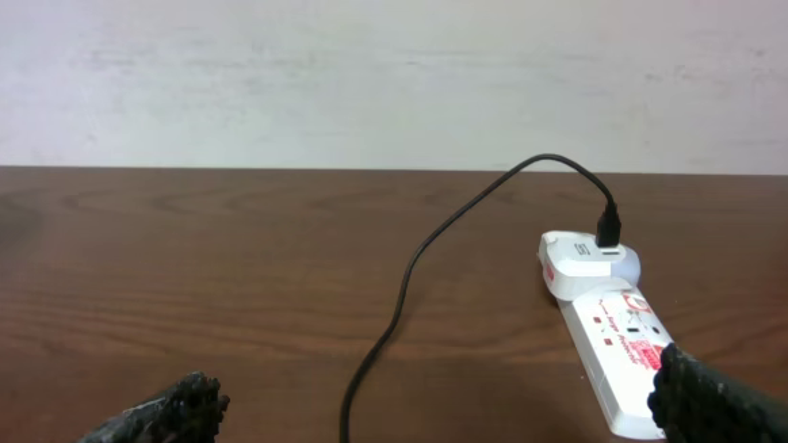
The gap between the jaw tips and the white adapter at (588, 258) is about 27 cm.
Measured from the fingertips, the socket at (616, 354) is 24 cm away.
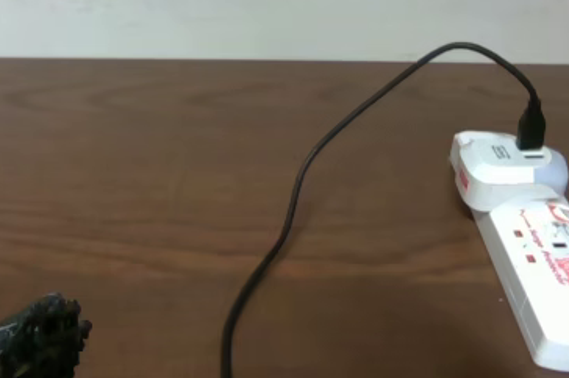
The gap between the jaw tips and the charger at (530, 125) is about 29 cm.
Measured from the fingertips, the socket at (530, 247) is 26 cm away.
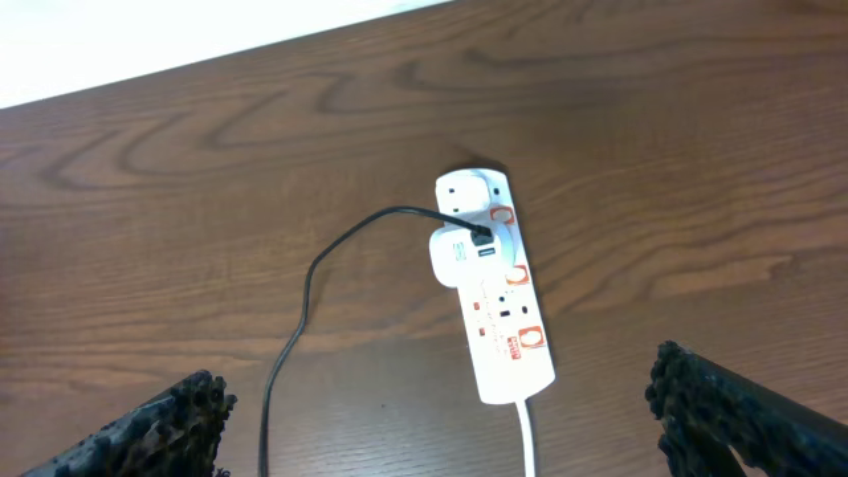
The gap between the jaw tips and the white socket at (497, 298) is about 29 cm.
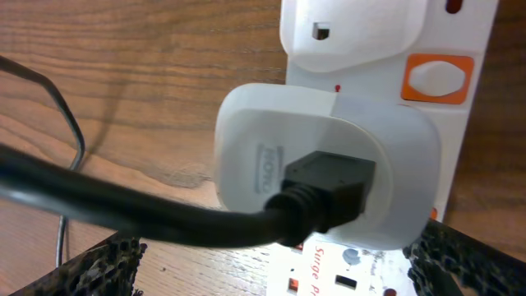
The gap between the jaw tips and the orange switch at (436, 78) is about 8 cm.
